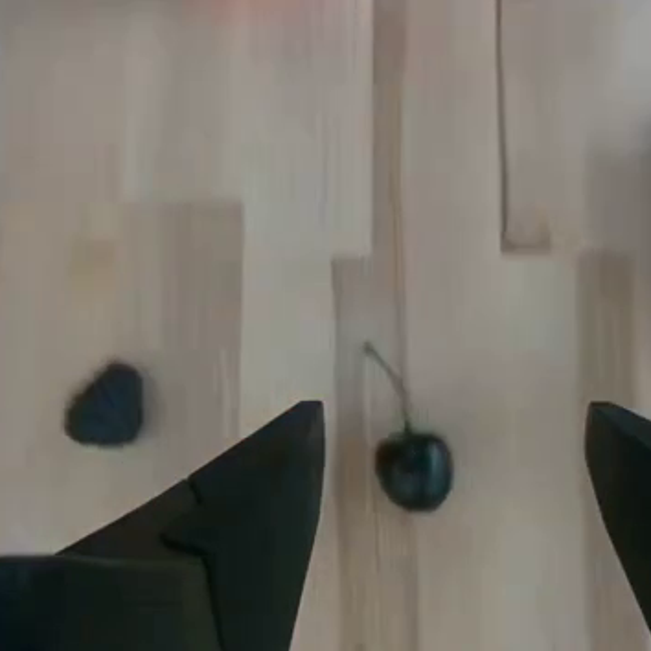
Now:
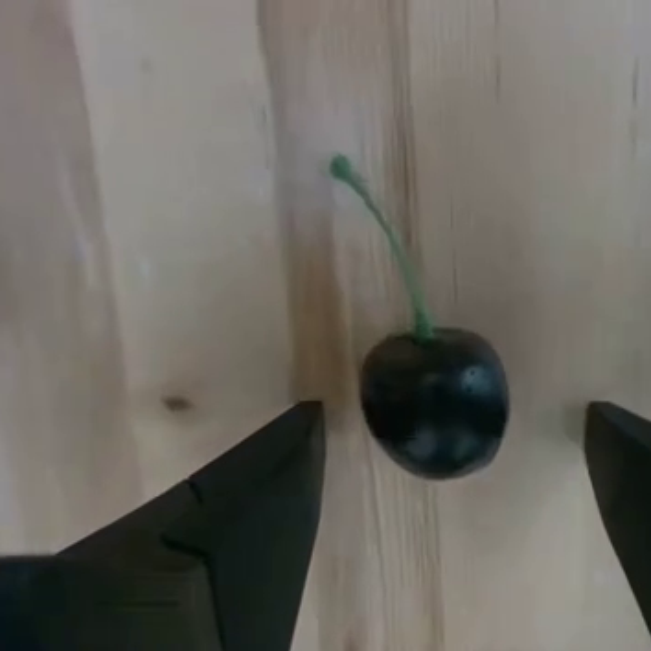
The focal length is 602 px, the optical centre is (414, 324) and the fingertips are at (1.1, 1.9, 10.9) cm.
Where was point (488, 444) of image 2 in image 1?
[446, 491]
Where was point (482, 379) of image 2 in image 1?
[443, 455]
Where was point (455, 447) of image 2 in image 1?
[427, 492]
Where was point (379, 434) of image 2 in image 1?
[381, 483]
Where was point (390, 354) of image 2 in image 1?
[390, 439]
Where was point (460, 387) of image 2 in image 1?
[430, 457]
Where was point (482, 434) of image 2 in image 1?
[443, 486]
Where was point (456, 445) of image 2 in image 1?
[428, 491]
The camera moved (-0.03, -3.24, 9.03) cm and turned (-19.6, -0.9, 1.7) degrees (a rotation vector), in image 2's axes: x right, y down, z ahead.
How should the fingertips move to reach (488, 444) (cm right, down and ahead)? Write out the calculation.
Match in image 1: (446, 491)
Lens distortion: small
Without the rotation = (446, 491) rotated by (19.6, 0.9, -1.7) degrees = (456, 280)
Disparity in y = 280 - 444 = -164 px
Pixels from centre = 280 - 324 = -44 px
Depth = (focal length * move down - pixels from centre * move ahead) / disparity = (602 * (-3.24) - (-44) * 9.03) / (-164) = (-1950.48 - (-397.32)) / (-164) = -1553.16 / (-164) = 9.5 cm
Right of the camera = (x - centre x) * depth / focal length = (488 - 414) * 9.5 / 602 = 1.2 cm
Down from the camera = (y - centre y) * depth / focal length = (444 - 324) * 9.5 / 602 = 1.9 cm
Offset = (right, down, depth) - fingertips = (1.2, 1.9, 9.5) - (1.1, 1.9, 10.9) = (0.1, 0.0, -1.4) cm
Is that point where the fingertips would close? yes
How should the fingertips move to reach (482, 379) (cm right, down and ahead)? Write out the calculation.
Match in image 1: (443, 455)
Lens distortion: small
Without the rotation = (443, 455) rotated by (19.6, 0.9, -1.7) degrees = (453, 246)
Disparity in y = 246 - 379 = -133 px
Pixels from centre = 246 - 324 = -78 px
Depth = (focal length * move down - pixels from centre * move ahead) / disparity = (602 * (-3.24) - (-78) * 9.03) / (-133) = (-1950.48 - (-704.34)) / (-133) = -1246.14 / (-133) = 9.4 cm
Right of the camera = (x - centre x) * depth / focal length = (482 - 414) * 9.4 / 602 = 1.1 cm
Down from the camera = (y - centre y) * depth / focal length = (379 - 324) * 9.4 / 602 = 0.9 cm
Offset = (right, down, depth) - fingertips = (1.1, 0.9, 9.4) - (1.1, 1.9, 10.9) = (0.0, -1.0, -1.5) cm
Is that point where the fingertips would close? maybe
